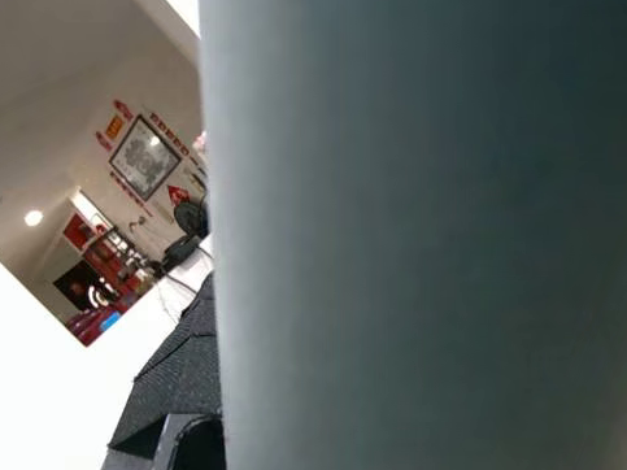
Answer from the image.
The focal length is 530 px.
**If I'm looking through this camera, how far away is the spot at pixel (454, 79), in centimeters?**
4.1 centimeters

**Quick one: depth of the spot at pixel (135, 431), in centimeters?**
6.8 centimeters

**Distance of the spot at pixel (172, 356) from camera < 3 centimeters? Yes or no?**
no

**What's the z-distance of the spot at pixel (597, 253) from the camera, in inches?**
1.8 inches

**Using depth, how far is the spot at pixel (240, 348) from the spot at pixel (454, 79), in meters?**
0.036 meters

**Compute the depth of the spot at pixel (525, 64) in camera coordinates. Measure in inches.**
1.6 inches

